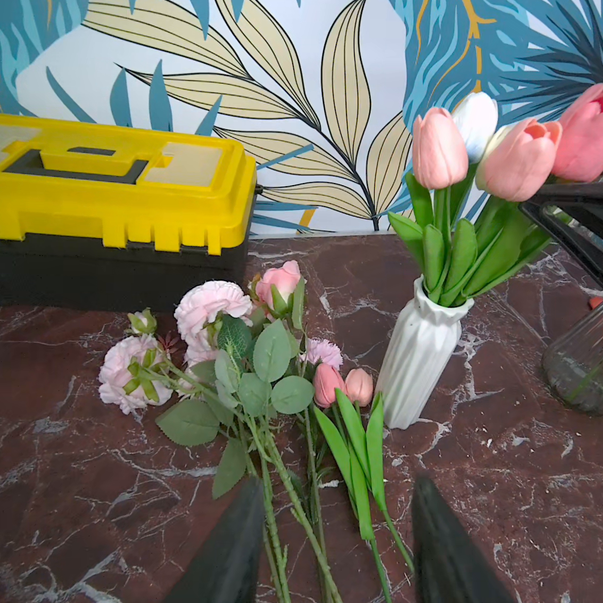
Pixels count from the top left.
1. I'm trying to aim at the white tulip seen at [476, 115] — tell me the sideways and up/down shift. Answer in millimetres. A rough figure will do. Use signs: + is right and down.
90, -76
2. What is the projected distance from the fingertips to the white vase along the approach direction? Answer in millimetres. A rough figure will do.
206
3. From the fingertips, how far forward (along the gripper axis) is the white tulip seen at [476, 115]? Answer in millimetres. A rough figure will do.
186
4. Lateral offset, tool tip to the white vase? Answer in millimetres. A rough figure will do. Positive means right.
83
